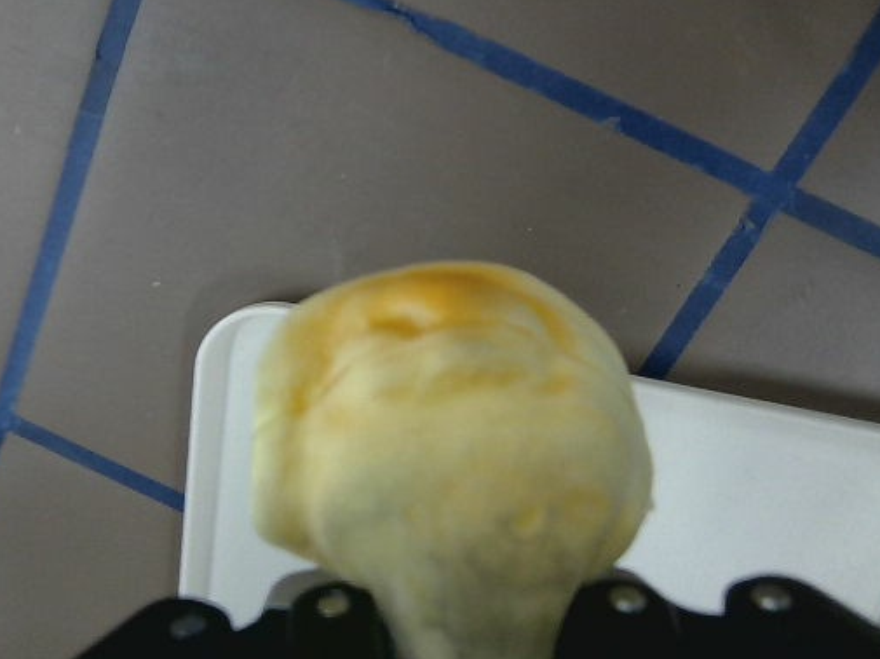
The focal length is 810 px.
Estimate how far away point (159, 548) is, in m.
0.374
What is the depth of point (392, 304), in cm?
14.5
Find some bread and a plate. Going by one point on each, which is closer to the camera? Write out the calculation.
Bread: at (452, 450), depth ≈ 12.7 cm
Plate: at (809, 495), depth ≈ 31.0 cm
Comparison: 12.7 < 31.0
Closer to the camera: bread
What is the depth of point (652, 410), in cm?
31.0
